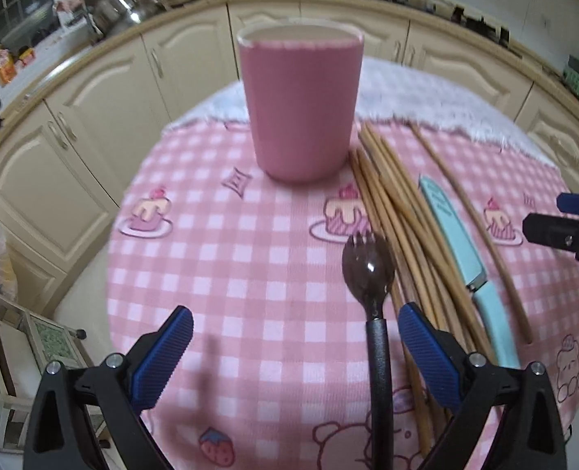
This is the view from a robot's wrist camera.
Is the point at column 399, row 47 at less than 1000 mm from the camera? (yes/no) Yes.
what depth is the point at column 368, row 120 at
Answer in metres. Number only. 0.231
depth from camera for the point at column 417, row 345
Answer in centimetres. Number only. 8.9
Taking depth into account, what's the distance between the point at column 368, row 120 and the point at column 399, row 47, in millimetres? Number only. 624
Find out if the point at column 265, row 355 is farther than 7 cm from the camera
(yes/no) Yes.
